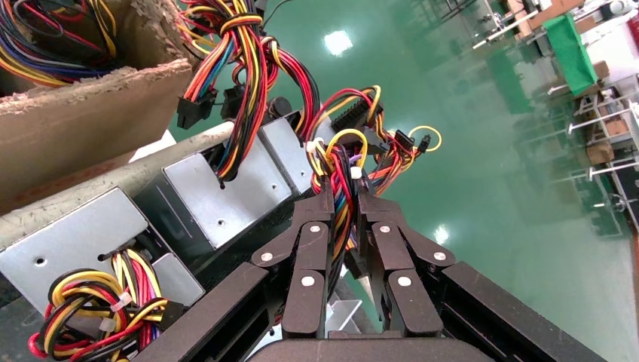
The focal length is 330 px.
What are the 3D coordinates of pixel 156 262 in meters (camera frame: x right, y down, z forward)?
(-0.093, 0.044, 0.184)

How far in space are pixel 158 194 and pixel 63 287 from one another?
3.99 inches

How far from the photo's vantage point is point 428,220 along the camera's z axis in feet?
6.822

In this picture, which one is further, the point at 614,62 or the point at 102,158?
the point at 614,62

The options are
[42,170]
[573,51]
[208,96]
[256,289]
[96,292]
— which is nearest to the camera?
[256,289]

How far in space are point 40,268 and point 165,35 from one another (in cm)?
19.2

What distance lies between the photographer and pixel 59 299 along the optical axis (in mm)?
120

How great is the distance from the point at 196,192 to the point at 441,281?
0.163 m

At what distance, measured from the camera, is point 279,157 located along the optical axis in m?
0.252

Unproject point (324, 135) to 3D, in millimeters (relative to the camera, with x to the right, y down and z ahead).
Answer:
(2, -43, 289)

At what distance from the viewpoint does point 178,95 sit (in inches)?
10.82

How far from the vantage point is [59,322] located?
116 millimetres

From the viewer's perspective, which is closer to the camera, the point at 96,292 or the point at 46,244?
the point at 96,292

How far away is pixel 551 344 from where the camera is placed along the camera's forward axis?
69mm

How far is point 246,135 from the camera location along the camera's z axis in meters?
0.220

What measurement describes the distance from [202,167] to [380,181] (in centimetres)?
14.4

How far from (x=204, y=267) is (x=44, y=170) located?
0.469 feet

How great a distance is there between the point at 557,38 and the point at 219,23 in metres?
4.746

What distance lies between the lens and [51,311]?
124mm

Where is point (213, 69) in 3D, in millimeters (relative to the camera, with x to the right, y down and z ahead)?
(-65, -69, 197)

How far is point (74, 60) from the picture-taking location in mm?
215

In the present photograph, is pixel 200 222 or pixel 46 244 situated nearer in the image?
pixel 46 244

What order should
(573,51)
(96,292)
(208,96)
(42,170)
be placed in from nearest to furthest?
1. (96,292)
2. (208,96)
3. (42,170)
4. (573,51)
